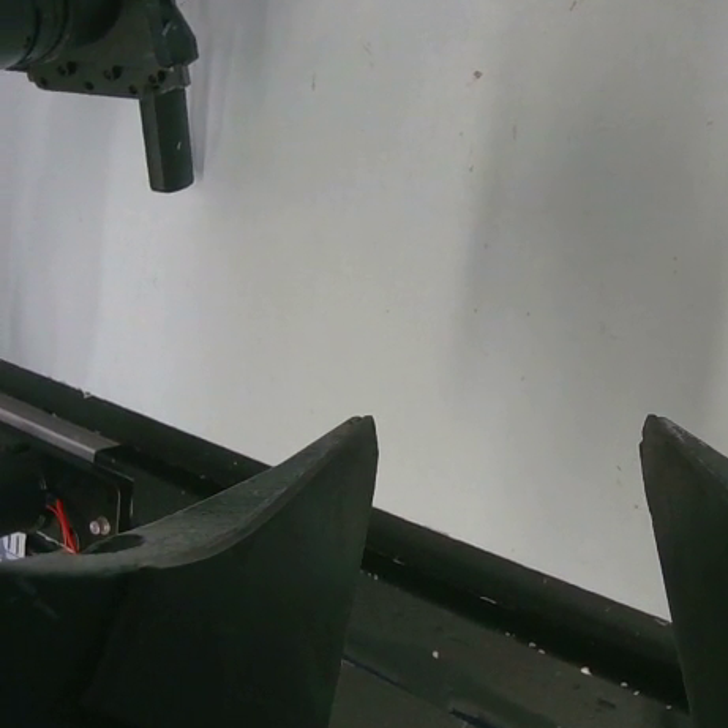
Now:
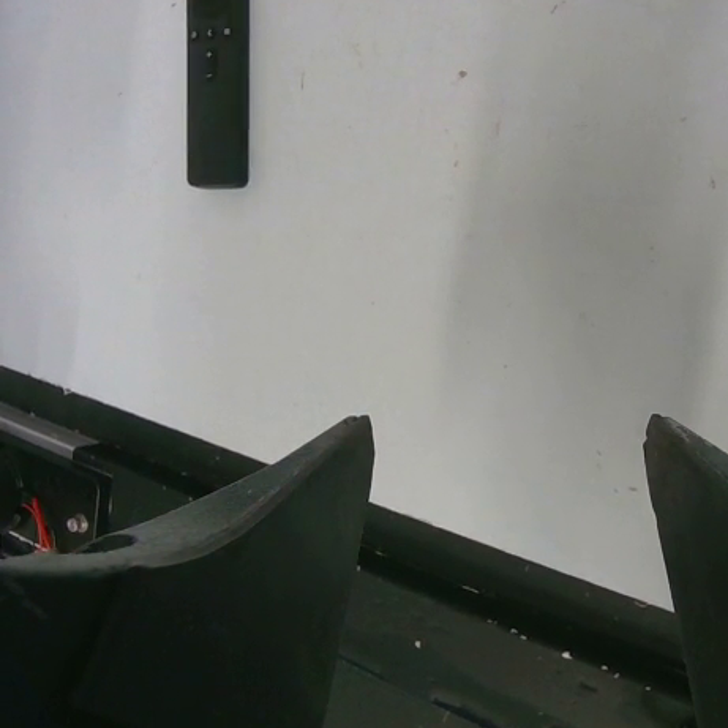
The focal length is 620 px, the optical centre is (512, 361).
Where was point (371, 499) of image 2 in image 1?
[383, 506]
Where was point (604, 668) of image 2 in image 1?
[623, 685]
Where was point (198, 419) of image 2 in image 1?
[214, 424]
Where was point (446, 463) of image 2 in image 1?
[462, 475]
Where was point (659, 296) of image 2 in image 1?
[682, 307]
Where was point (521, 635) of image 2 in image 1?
[540, 649]
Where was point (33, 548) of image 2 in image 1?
[58, 548]
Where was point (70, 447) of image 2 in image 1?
[91, 450]
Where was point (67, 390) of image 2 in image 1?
[86, 394]
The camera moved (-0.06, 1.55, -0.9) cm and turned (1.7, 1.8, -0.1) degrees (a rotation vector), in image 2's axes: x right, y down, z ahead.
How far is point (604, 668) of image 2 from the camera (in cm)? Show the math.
Same point in image 1: (623, 685)
Lens distortion: small
Without the rotation = (623, 685) rotated by (-1.7, -1.8, 0.1) degrees = (604, 707)
Parallax in y = 707 - 668 = 39 px
Pixels from centre = 707 - 361 = 346 px
Depth = (focal length * move down - pixels from centre * move ahead) / parallax = (620 * 1.55 - 346 * (-0.9)) / 39 = (961 - (-311.4)) / 39 = 1272.4 / 39 = 32.6 cm
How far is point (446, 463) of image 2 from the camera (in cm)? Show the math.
Same point in image 1: (462, 475)
Lens distortion: small
Without the rotation = (462, 475) rotated by (-1.7, -1.8, 0.1) degrees = (442, 494)
Parallax in y = 494 - 463 = 31 px
Pixels from centre = 494 - 361 = 133 px
Depth = (focal length * move down - pixels from centre * move ahead) / parallax = (620 * 1.55 - 133 * (-0.9)) / 31 = (961 - (-119.7)) / 31 = 1080.7 / 31 = 34.9 cm
